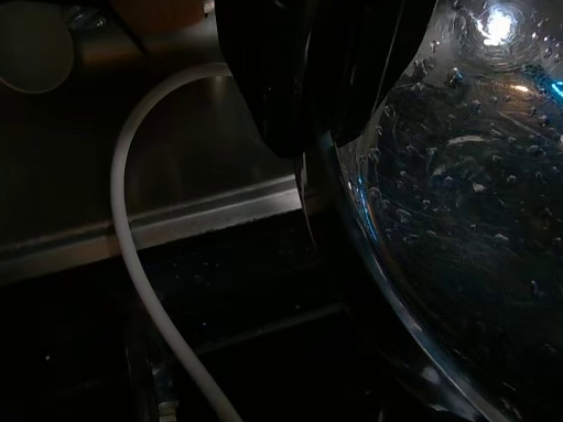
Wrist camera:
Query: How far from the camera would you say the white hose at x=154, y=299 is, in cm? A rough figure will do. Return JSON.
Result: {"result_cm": 32}
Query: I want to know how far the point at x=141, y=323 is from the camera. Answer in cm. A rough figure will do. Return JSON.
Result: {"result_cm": 34}
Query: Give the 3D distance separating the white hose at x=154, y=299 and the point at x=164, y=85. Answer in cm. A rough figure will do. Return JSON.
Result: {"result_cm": 19}
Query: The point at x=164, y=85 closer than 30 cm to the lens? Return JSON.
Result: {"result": false}
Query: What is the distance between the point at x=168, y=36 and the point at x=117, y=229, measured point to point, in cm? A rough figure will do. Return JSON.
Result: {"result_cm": 20}
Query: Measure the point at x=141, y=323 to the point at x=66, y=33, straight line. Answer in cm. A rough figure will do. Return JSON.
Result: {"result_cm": 26}
